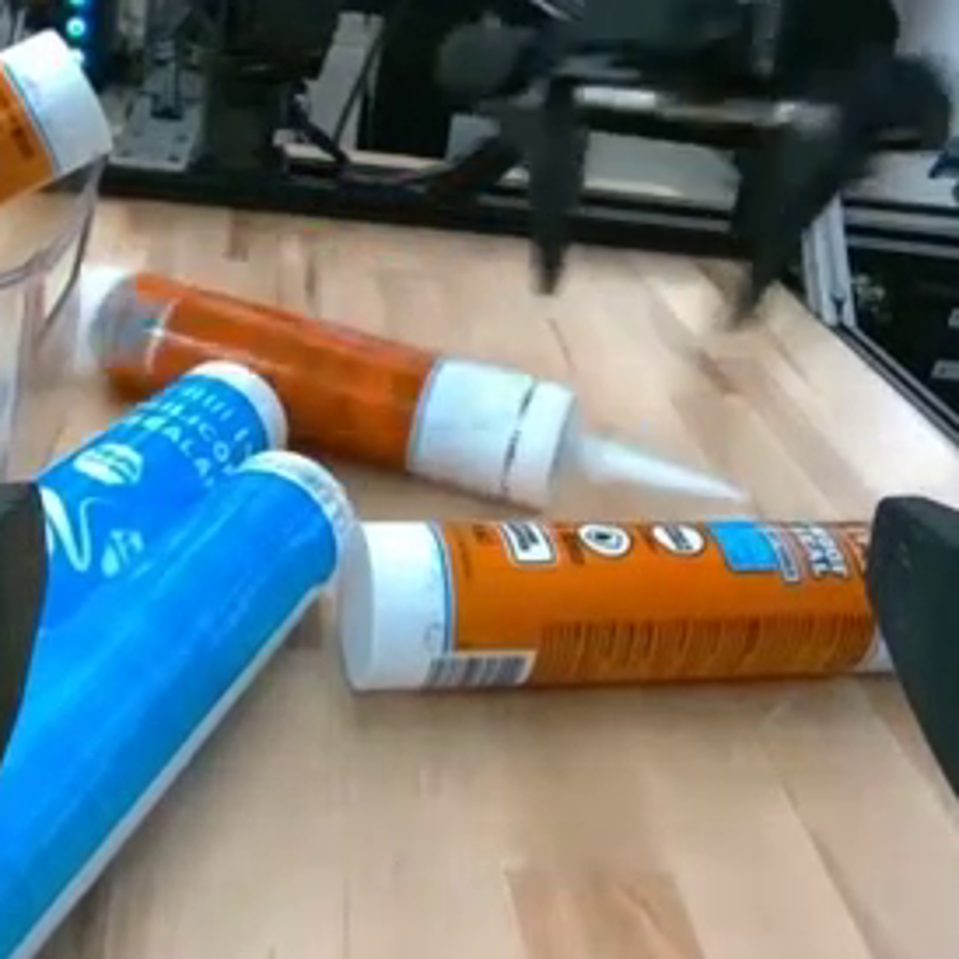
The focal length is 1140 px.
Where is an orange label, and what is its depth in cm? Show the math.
Location: (589, 600)
Edge pixels: (652, 523), (652, 680)
Size in pixels = 680 - 523 = 157 px
Physical size: about 4.6 cm
Distance = focal length * physical size / size in pixels = 1140 * 4.6 / 157 = 33.4 cm
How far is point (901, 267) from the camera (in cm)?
78.1
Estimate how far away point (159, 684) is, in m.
0.273
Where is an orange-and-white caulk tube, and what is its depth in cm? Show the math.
Location: (449, 418)
Edge pixels: (390, 468), (420, 353)
Size in pixels = sqrt((420 - 390)^2 + (468 - 353)^2) = 119 px
Physical size: about 4.6 cm
Distance = focal length * physical size / size in pixels = 1140 * 4.6 / 119 = 44.1 cm
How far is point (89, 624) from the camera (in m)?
0.281
